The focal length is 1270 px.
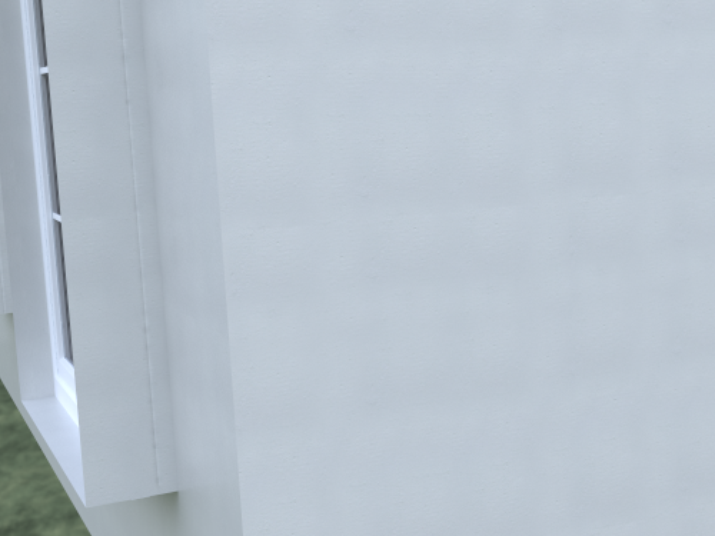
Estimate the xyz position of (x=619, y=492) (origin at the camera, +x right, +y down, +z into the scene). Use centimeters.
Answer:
(74, 64, 354)

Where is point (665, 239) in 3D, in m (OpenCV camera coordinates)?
(0.87, -0.08, 3.50)

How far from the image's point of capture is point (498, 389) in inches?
132

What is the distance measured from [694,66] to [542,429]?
1.10 meters

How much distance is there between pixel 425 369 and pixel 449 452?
237 millimetres

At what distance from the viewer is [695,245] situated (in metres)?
3.54

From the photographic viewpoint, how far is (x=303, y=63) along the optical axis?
3071mm

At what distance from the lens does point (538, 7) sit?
328cm

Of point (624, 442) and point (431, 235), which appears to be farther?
point (624, 442)

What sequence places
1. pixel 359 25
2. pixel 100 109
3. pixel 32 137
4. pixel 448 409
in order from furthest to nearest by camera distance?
pixel 32 137 > pixel 100 109 > pixel 448 409 > pixel 359 25

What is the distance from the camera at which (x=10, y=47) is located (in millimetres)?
4946

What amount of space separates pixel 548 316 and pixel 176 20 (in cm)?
124

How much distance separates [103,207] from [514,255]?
117cm

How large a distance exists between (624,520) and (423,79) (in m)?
1.38

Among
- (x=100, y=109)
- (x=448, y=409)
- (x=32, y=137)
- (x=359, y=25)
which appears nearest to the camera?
(x=359, y=25)

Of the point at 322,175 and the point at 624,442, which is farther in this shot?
the point at 624,442

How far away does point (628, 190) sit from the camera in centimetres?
344

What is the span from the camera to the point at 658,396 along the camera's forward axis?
3.55 m

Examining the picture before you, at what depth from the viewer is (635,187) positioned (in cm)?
345

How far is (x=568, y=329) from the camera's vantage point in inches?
135

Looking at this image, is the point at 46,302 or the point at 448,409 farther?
the point at 46,302

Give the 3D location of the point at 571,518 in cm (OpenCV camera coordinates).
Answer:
(59, 70, 349)

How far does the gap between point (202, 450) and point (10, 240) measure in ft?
6.24
